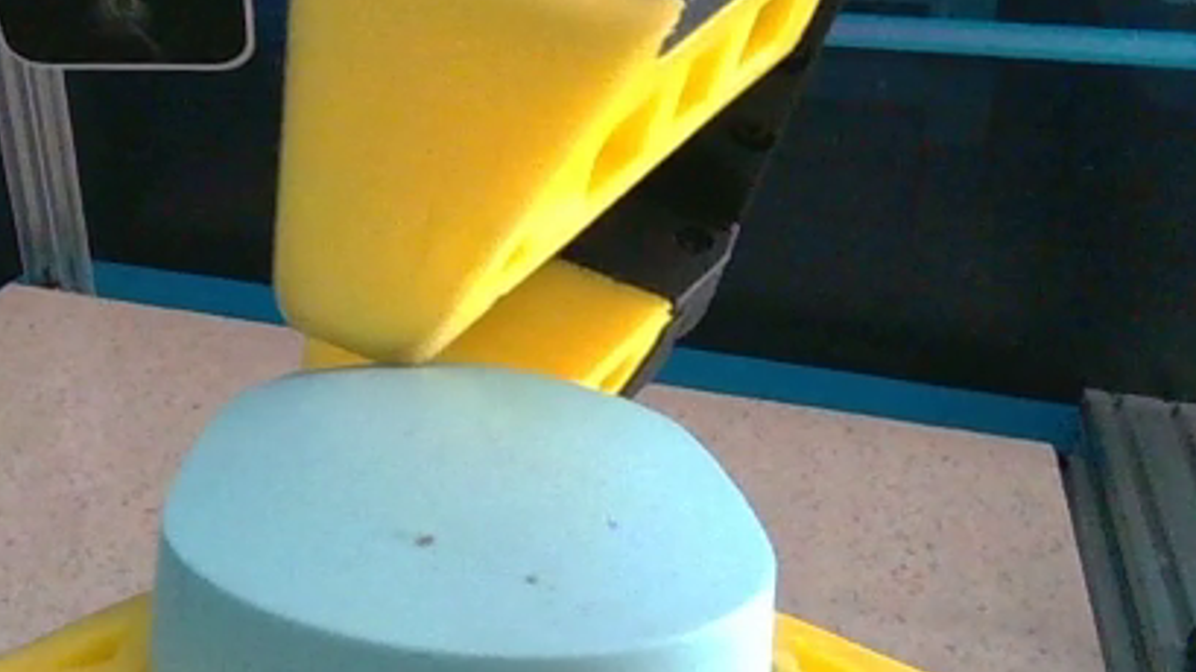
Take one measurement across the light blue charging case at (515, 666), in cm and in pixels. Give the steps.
True size: about 3.6 cm
Endpoints: (153, 666), (770, 666)
Size in pixels = 770 - 153 = 617 px
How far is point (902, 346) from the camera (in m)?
0.696
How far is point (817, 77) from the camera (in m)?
0.656
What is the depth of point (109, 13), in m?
0.184
